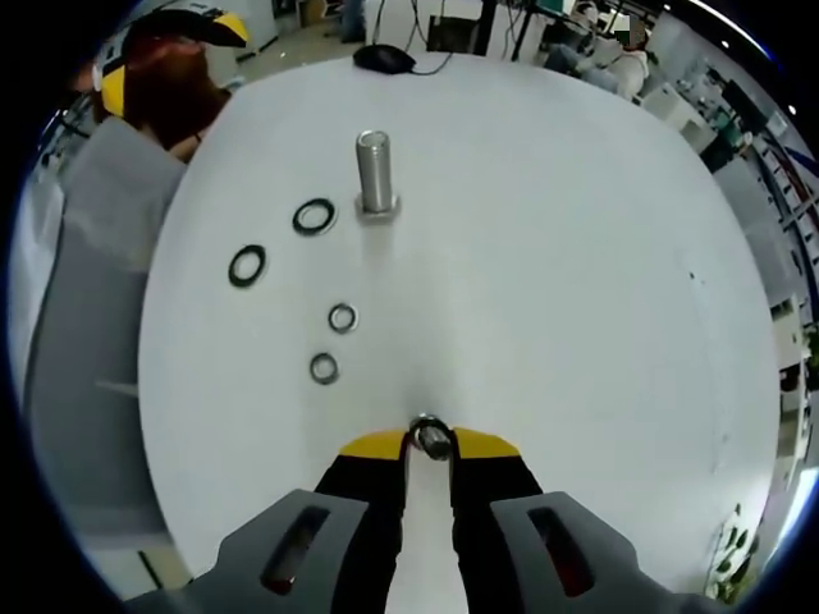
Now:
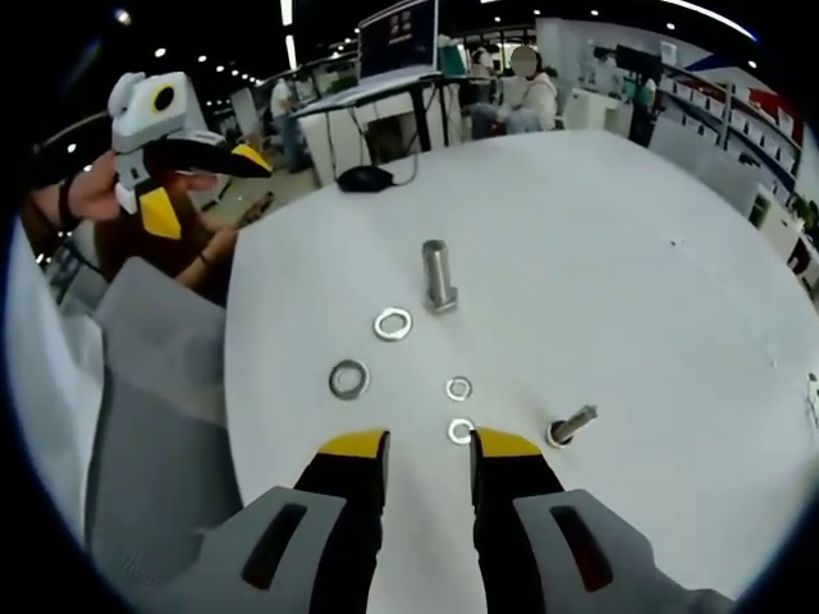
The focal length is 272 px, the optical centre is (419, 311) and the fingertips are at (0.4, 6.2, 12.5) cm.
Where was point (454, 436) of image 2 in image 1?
[317, 371]
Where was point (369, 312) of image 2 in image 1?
[299, 196]
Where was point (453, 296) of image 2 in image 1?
[392, 206]
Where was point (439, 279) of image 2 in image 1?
[374, 181]
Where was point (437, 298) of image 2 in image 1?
[368, 202]
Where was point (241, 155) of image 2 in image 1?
[222, 24]
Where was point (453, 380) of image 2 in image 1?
[339, 307]
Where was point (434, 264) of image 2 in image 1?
[368, 160]
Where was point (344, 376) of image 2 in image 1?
[245, 262]
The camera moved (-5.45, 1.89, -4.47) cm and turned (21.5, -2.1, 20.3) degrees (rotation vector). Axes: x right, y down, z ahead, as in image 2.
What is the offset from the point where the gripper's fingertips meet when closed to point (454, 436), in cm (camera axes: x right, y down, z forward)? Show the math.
Same point in image 1: (317, 371)
Lens distortion: too large to triangulate
Depth ≈ 17.3 cm
Right of the camera ≈ 2.4 cm
Down from the camera ≈ 8.6 cm
Offset = (right, down, depth) - fingertips = (2.4, 8.6, 17.3) - (0.4, 6.2, 12.5) = (2.0, 2.4, 4.8) cm
Between the fingers? no
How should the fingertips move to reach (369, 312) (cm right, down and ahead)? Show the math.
Same point in image 1: (299, 196)
Lens distortion: too large to triangulate
Depth ≈ 25.4 cm
Right of the camera = (x - centre x) × depth / focal length = (369 - 419) × 25.4 / 272 = -4.7 cm
Down from the camera = (y - centre y) × depth / focal length = (312 - 311) × 25.4 / 272 = 0.1 cm
Offset = (right, down, depth) - fingertips = (-4.7, 0.1, 25.4) - (0.4, 6.2, 12.5) = (-5.1, -6.1, 12.9) cm
Between the fingers? no
